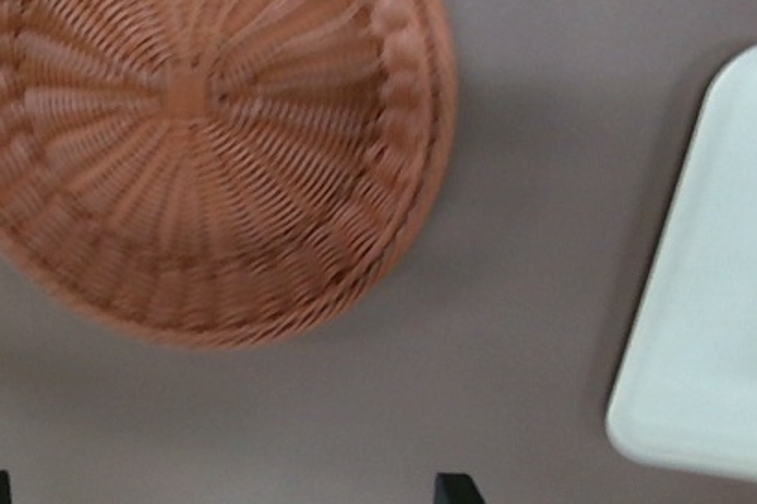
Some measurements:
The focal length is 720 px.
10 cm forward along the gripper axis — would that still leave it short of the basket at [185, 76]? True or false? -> True
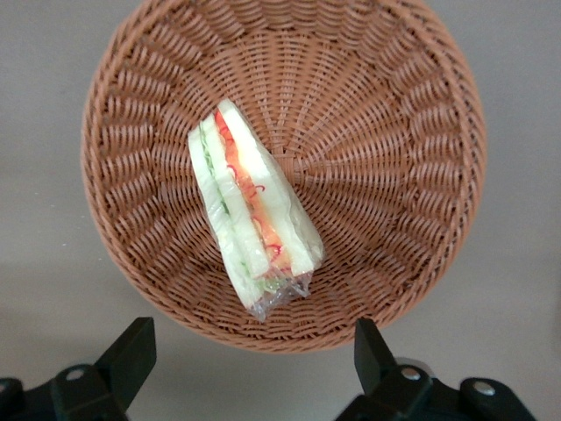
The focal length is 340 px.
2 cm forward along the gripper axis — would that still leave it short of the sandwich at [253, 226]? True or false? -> True
